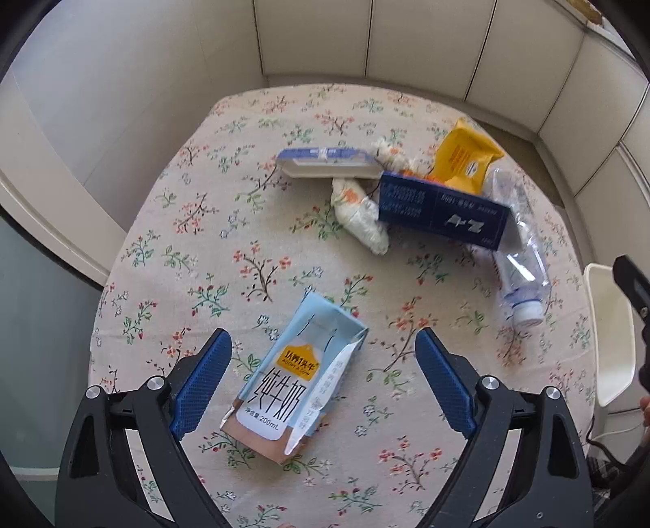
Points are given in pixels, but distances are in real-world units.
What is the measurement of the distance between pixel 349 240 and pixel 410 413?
16.2cm

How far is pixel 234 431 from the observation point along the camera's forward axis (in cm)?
13.2

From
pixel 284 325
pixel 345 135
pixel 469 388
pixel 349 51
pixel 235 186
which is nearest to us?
pixel 469 388

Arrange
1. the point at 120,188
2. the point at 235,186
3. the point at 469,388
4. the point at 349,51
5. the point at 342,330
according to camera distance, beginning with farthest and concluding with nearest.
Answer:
the point at 349,51 > the point at 120,188 > the point at 235,186 > the point at 342,330 > the point at 469,388

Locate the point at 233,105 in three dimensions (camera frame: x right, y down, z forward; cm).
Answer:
(-15.4, -27.1, 34.2)

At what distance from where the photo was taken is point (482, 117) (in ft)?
2.510

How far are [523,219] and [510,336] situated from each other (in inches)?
5.14

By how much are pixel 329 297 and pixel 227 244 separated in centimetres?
11.0

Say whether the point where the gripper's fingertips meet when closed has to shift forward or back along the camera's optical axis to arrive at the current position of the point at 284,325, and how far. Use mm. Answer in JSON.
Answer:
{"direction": "forward", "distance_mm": 66}

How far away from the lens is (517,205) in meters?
0.219

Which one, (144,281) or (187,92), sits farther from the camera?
(187,92)

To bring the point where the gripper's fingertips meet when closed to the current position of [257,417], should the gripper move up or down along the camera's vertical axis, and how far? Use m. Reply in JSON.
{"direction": "down", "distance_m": 0.066}

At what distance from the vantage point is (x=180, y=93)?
15.49 inches

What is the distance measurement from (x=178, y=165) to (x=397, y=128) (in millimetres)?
303

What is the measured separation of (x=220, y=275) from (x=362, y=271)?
5.07 inches

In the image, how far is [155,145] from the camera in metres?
0.380

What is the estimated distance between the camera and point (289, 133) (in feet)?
0.948

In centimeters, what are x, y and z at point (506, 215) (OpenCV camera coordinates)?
(14.4, -3.9, 15.7)

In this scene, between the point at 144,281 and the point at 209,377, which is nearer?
the point at 209,377

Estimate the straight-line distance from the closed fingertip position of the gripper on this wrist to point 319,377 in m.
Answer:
0.051

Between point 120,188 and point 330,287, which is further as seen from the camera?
point 120,188

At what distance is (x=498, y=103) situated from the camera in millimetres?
659

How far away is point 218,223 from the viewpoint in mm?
239

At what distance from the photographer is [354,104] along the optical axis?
0.315 meters

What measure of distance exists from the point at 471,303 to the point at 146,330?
30.7 centimetres

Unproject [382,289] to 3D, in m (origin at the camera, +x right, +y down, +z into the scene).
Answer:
(0.050, 0.020, 0.211)

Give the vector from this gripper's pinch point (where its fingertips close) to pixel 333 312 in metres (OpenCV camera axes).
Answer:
(0.006, -0.003, 0.038)
